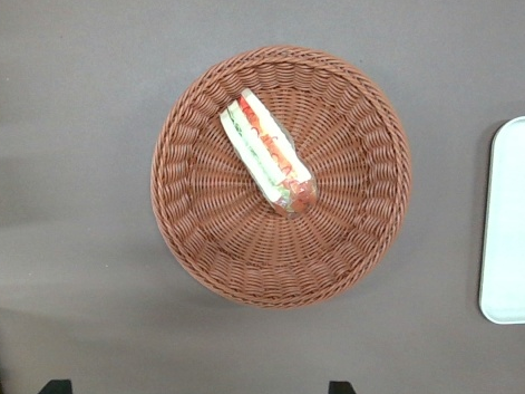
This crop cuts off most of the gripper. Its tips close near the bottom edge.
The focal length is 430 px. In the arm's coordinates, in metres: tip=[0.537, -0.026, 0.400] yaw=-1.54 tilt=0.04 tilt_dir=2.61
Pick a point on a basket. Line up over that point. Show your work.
Basket: at (212, 244)
Going straight down, the gripper lands at: (230, 230)
Gap right in the picture ≈ -0.023 m
Gap up in the picture ≈ -0.018 m
Picture right, in the arm's axes = (cos(yaw), sin(yaw)) = (cos(-1.54), sin(-1.54)) = (0.031, -1.000)
Picture up, in the arm's axes = (-sin(yaw), cos(yaw)) = (1.000, 0.031)
Move = gap right * picture right + gap up * picture up = -0.023 * (0.031, -1.000) + (-0.018) * (1.000, 0.031) = (-0.019, 0.022) m
New position = tip + move = (0.537, -0.026) + (-0.019, 0.022) = (0.518, -0.004) m
Length of the move = sqrt((-0.019)^2 + 0.022^2) = 0.029 m
Already lined up (within 0.02 m)? 0.029 >= 0.02, so no
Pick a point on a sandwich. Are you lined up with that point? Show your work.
Sandwich: at (266, 155)
Going straight down, the gripper lands at: (230, 230)
Gap right in the picture ≈ 0.041 m
Gap up in the picture ≈ 0.090 m
Picture right, in the arm's axes = (cos(yaw), sin(yaw)) = (cos(-1.54), sin(-1.54)) = (0.031, -1.000)
Picture up, in the arm's axes = (-sin(yaw), cos(yaw)) = (1.000, 0.031)
Move = gap right * picture right + gap up * picture up = 0.041 * (0.031, -1.000) + 0.090 * (1.000, 0.031) = (0.091, -0.038) m
New position = tip + move = (0.537, -0.026) + (0.091, -0.038) = (0.628, -0.064) m
Length of the move = sqrt(0.091^2 + (-0.038)^2) = 0.099 m
Lined up (within 0.02 m)? 0.099 >= 0.02, so no
